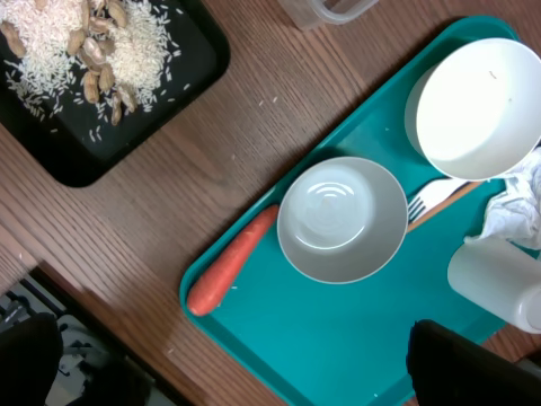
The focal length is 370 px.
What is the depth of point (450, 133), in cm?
35.5
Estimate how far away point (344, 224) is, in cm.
37.4
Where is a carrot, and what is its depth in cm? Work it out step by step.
Location: (207, 292)
Edge pixels: (193, 312), (270, 206)
Span in pixels = √((270 - 193)² + (312 - 206)²) = 131 px
True span ≈ 13.0 cm
Depth = focal length · true span / span in pixels = 370 · 13.0 / 131 = 36.7 cm
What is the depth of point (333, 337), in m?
0.416
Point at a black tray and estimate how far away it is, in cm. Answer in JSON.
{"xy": [74, 158], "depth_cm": 34.4}
